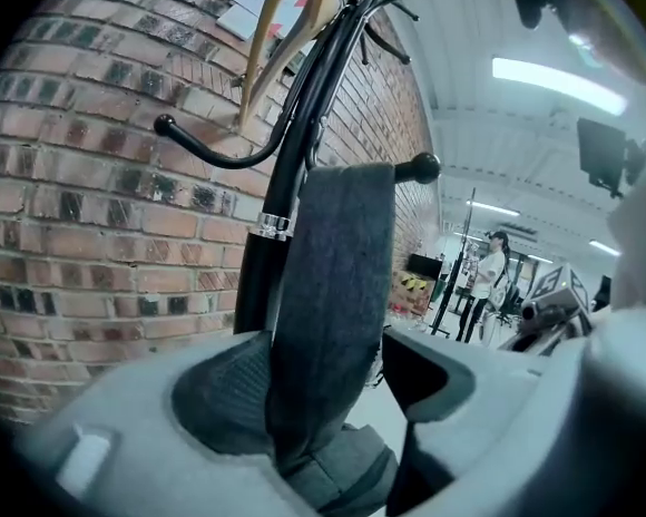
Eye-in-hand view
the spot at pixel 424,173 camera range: 0.087 meters
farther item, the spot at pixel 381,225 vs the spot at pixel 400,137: The spot at pixel 400,137
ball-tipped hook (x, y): 421,166
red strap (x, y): No red strap visible
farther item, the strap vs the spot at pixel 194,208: The spot at pixel 194,208
